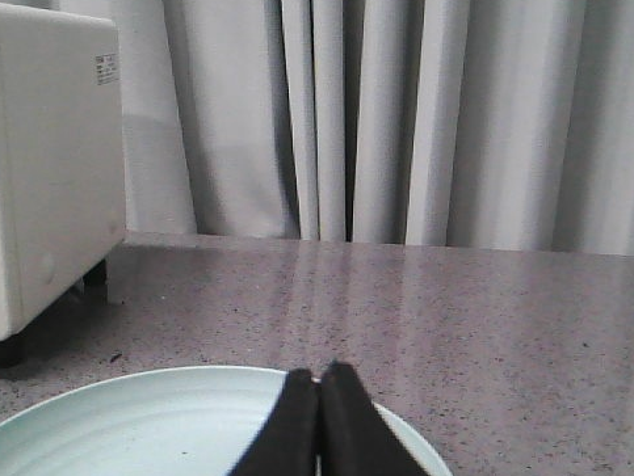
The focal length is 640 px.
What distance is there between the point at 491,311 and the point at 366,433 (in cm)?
44.4

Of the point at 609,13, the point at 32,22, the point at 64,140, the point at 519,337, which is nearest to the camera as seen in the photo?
the point at 32,22

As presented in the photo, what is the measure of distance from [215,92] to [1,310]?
397 mm

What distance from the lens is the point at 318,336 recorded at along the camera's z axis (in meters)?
0.452

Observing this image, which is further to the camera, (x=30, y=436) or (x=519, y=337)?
(x=519, y=337)

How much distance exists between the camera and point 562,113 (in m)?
0.677

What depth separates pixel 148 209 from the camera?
0.685 meters

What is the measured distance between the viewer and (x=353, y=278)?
57.2 cm

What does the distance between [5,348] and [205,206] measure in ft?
1.210

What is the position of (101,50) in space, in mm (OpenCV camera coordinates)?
(-156, -136, 471)

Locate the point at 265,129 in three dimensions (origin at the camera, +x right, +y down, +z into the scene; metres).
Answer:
(-0.055, -0.118, 0.695)

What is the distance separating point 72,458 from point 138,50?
1.497 ft

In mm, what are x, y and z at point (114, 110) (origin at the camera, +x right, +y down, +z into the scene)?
(-156, -98, 501)

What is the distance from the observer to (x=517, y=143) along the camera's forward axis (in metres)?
0.688

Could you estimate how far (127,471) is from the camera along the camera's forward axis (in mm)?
289

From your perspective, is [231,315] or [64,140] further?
[231,315]

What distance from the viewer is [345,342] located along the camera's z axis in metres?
0.442

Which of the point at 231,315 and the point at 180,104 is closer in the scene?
the point at 231,315

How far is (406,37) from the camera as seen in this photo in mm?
679

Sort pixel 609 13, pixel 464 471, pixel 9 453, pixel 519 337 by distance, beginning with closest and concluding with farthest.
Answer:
1. pixel 9 453
2. pixel 464 471
3. pixel 519 337
4. pixel 609 13

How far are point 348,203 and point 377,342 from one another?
29.8 cm

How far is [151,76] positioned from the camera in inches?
25.75

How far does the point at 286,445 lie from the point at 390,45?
2.084ft
